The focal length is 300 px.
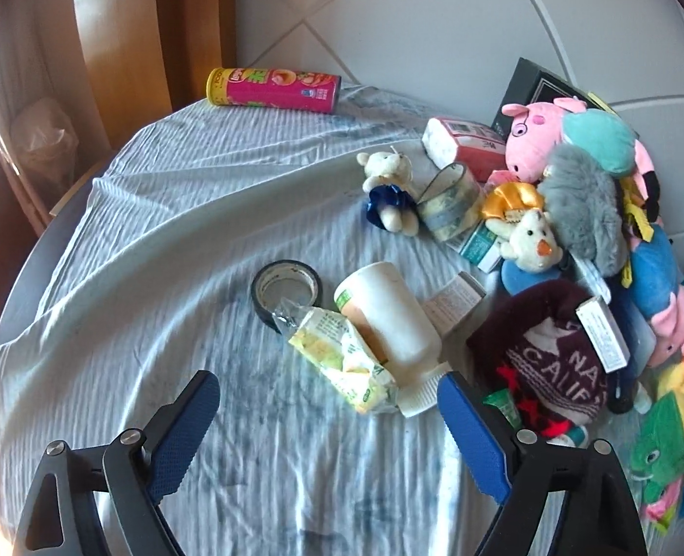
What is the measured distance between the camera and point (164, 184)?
30.0 centimetres

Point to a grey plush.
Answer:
(584, 211)

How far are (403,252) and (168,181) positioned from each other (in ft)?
0.92

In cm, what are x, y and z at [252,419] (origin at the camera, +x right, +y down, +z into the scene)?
(-6.3, 9.9, 18.8)

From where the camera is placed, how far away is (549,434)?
0.583 feet

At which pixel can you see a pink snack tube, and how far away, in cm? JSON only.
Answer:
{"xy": [275, 90], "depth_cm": 38.3}

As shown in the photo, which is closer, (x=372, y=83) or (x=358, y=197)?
(x=358, y=197)

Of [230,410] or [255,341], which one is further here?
[255,341]

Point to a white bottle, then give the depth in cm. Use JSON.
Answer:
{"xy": [391, 320], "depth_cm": 18.9}

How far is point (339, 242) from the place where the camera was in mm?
283

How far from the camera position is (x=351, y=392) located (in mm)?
175

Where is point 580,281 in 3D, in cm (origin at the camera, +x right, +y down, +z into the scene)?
(24.0, 0.1, 23.1)

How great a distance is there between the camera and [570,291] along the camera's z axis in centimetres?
22.1

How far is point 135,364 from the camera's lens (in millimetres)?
192

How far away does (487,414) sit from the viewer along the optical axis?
0.08 metres

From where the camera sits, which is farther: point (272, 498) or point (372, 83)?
point (372, 83)

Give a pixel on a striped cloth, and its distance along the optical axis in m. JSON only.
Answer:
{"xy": [180, 230], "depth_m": 0.248}

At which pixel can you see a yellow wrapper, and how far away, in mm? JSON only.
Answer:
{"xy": [343, 361], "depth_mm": 176}

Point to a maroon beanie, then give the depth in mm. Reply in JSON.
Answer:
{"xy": [549, 352], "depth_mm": 207}

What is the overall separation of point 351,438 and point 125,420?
17.0 centimetres

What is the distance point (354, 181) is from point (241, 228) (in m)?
0.14

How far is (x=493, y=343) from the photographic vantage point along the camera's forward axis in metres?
0.21

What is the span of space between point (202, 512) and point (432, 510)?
165 mm
